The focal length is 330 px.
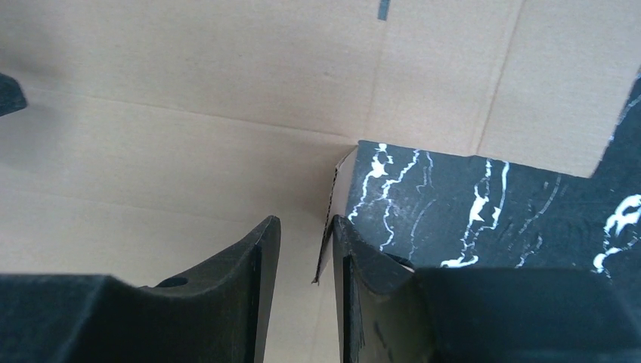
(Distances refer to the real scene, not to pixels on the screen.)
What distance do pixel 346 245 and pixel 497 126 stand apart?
12.5 centimetres

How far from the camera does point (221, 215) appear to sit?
19.2cm

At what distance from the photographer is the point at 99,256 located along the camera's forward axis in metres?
0.199

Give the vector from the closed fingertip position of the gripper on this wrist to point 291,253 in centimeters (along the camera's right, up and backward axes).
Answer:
(-1.0, -2.4, -5.1)

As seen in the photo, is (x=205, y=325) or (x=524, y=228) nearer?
(x=205, y=325)

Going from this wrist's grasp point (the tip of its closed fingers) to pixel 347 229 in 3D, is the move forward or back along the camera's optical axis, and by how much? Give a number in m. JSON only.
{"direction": "back", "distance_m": 0.026}

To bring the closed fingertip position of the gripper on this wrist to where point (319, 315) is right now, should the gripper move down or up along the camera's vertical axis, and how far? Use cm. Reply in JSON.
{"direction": "down", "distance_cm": 6.8}

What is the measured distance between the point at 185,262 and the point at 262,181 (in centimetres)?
7.3

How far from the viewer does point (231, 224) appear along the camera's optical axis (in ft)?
0.634

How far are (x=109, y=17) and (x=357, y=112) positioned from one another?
0.131 m

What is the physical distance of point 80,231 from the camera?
0.194 m

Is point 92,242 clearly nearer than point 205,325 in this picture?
No

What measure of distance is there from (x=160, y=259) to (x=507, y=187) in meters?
0.212

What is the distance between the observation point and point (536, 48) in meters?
0.166

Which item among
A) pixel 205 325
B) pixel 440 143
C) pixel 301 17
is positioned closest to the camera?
pixel 205 325

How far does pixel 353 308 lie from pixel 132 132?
0.513 ft

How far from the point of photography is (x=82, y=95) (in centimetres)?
17.0

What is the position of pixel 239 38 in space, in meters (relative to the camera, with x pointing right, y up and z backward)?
(-0.041, 0.073, -0.162)

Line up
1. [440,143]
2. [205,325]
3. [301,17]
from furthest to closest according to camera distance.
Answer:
1. [440,143]
2. [301,17]
3. [205,325]

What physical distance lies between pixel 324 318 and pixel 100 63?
0.195 metres

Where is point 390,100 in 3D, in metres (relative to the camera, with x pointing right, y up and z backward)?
(0.037, 0.045, -0.173)

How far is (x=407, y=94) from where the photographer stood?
17.2 centimetres

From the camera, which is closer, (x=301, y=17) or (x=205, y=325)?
(x=205, y=325)

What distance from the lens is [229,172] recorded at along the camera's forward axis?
0.184 meters

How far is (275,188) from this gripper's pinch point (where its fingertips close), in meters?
0.045

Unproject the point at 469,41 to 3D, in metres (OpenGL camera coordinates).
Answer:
(0.075, 0.073, -0.165)

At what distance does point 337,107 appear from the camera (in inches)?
6.84
